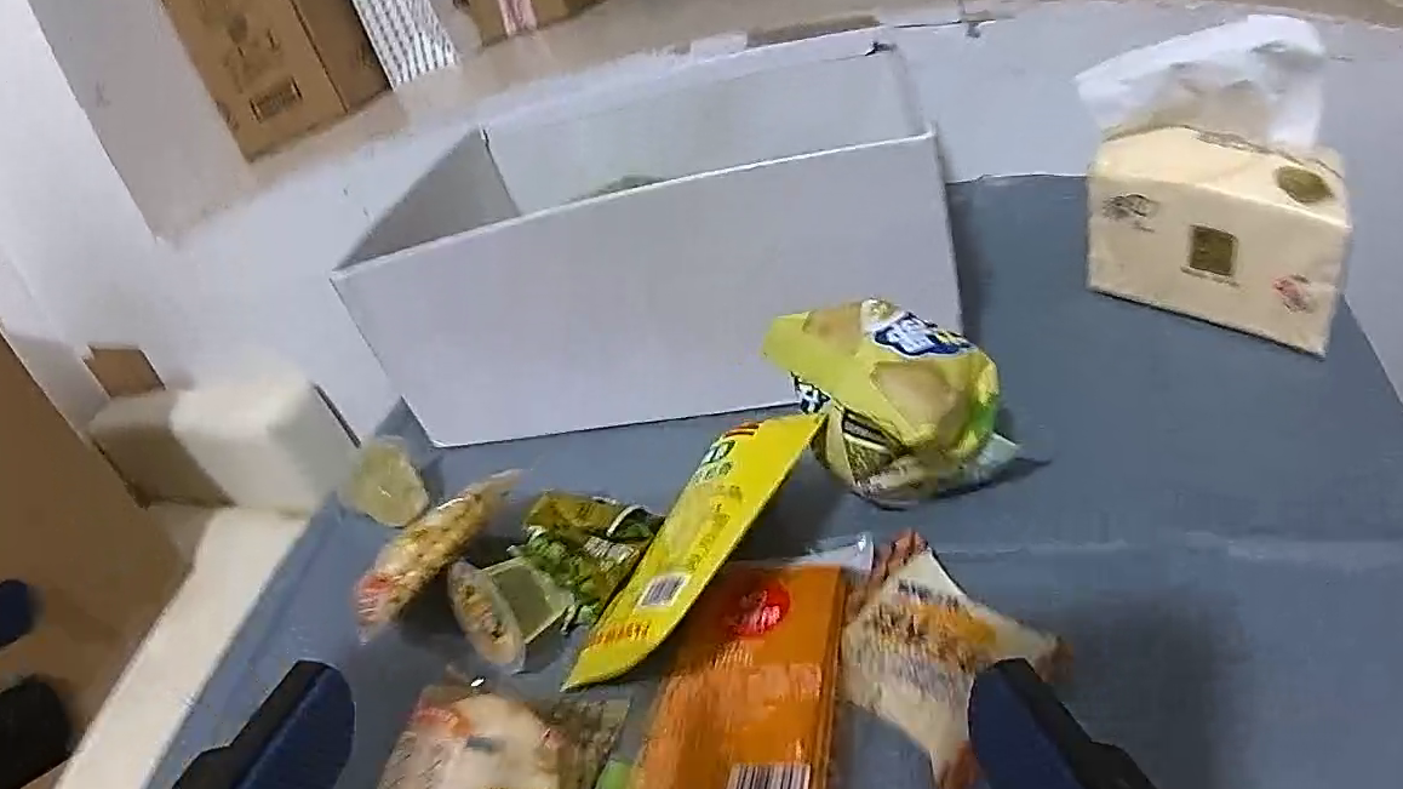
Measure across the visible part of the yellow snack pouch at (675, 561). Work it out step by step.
Real span ≈ 11.3 cm
Edges: (586, 685), (780, 417)
Span in pixels = √((780 − 586)² + (685 − 417)²) = 331 px
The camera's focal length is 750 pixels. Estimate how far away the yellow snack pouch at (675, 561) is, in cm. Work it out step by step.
Distance = focal length × real span / span in pixels = 750 × 11.3 / 331 = 25.6 cm
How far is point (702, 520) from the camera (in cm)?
24.0
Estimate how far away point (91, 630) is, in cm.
70.9
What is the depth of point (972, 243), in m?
0.39
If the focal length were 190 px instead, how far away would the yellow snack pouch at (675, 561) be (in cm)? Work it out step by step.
Distance = focal length × real span / span in pixels = 190 × 11.3 / 331 = 6.5 cm
